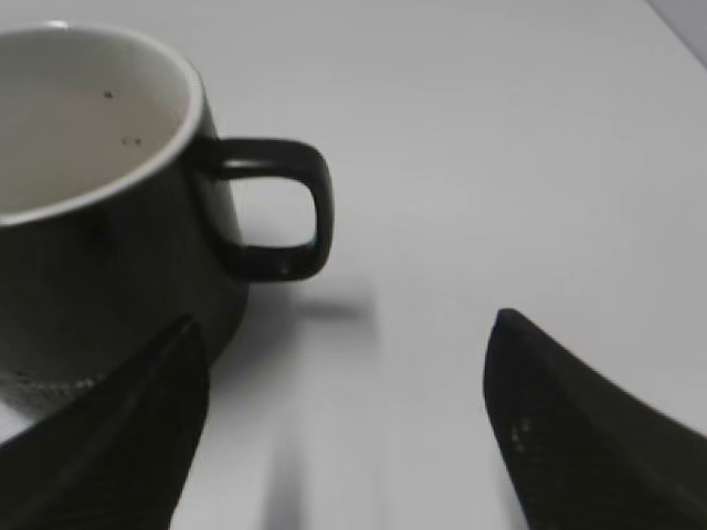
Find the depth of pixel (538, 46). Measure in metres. 0.331 metres
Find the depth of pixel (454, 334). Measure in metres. 0.194 metres
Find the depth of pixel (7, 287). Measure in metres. 0.110 metres
